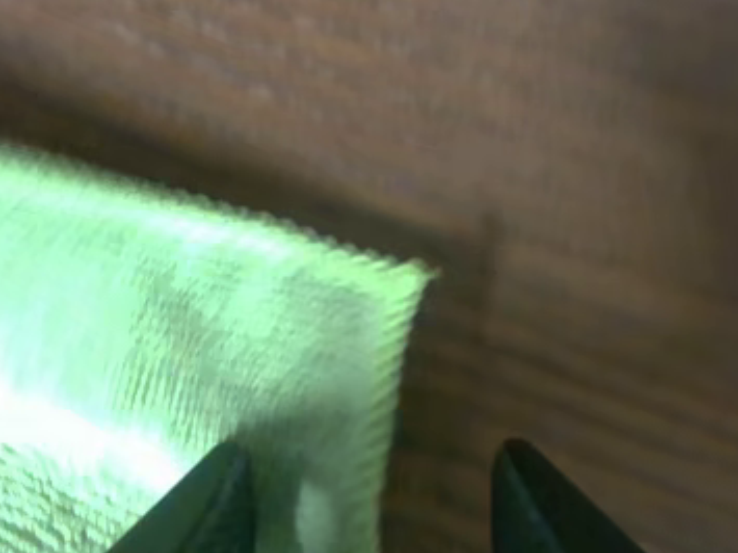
the green cloth at column 7, row 325 alignment move from the tool axis ... Left: 2 in, up: 1 in.
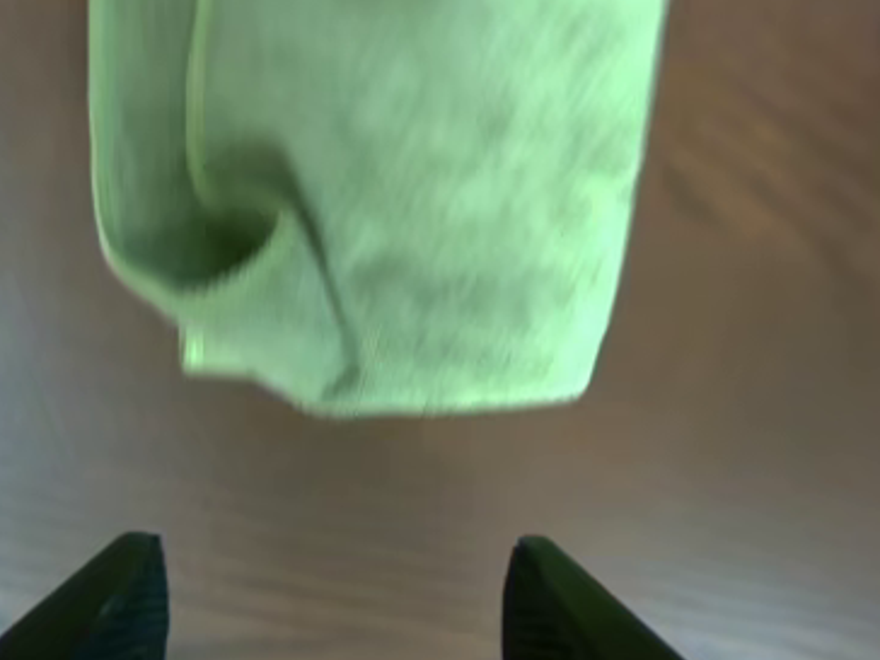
the green cloth at column 378, row 20 alignment move from the tool axis ... Right: 1 in, up: 2 in.
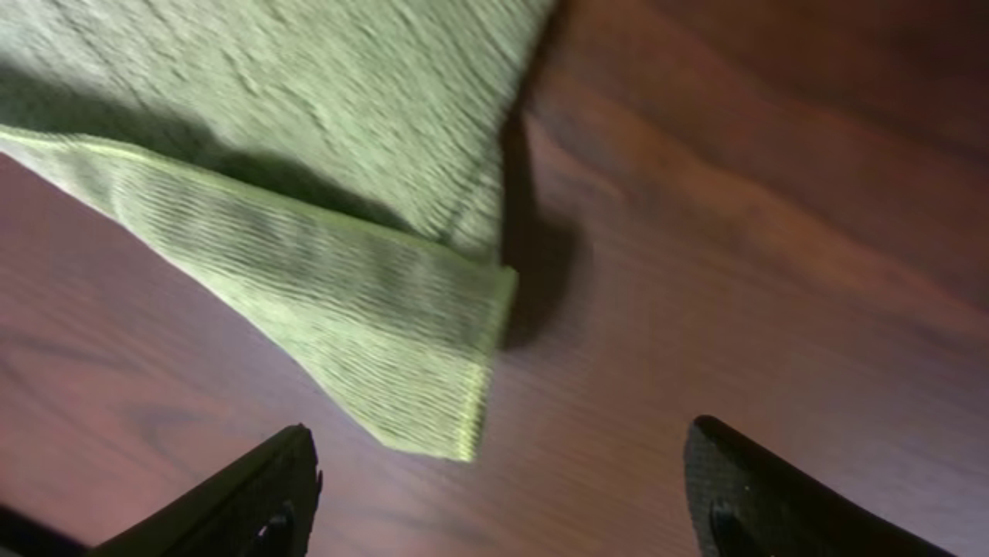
the green cloth at column 269, row 129 alignment move from the tool axis ... Left: 3 in, up: 2 in.
